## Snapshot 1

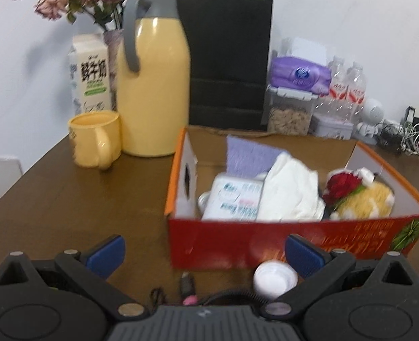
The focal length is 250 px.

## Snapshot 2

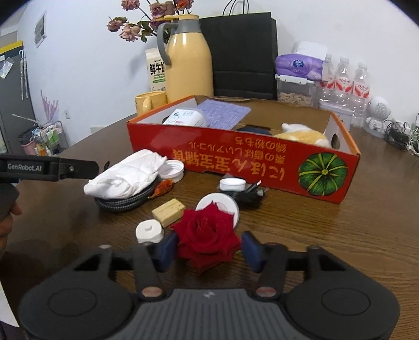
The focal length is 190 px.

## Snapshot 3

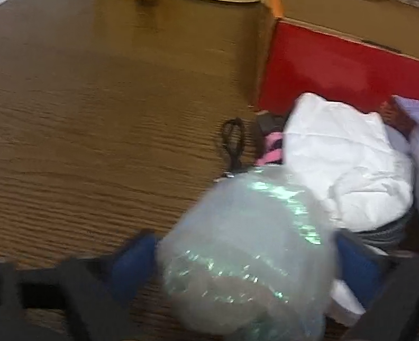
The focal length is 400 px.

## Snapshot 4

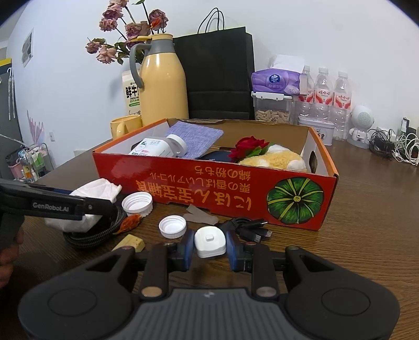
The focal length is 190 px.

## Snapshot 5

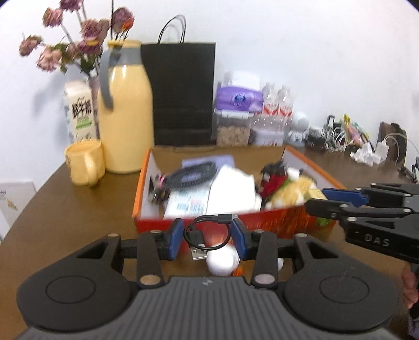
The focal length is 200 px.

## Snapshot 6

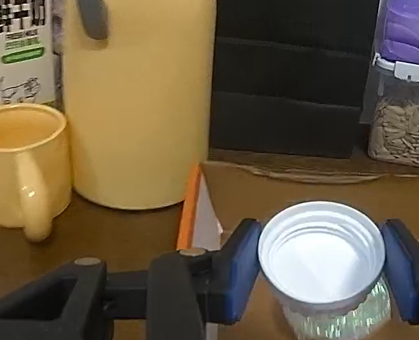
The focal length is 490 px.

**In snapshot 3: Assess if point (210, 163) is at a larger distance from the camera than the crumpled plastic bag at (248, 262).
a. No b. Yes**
b.

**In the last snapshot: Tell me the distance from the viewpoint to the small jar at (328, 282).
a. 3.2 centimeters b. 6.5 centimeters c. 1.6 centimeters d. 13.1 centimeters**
d.

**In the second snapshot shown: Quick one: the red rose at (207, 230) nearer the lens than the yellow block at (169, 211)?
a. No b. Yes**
b.

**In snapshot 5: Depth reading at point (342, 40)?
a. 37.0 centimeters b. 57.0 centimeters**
b.

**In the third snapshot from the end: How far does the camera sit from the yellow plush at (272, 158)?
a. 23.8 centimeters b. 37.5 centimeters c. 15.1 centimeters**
a.

